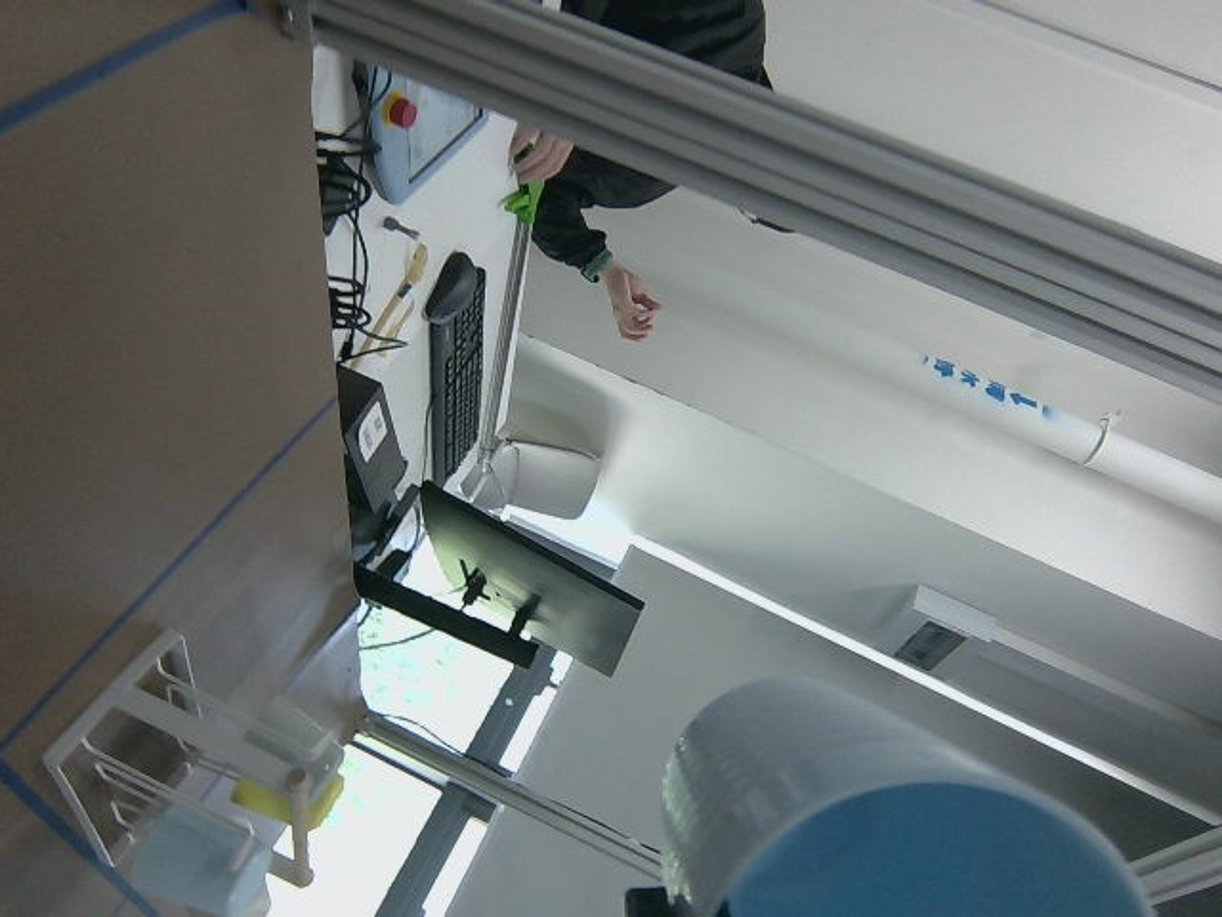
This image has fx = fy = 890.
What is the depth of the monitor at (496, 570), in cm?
123.6
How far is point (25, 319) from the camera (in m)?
0.46
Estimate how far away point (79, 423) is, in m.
0.53
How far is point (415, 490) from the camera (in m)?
1.35
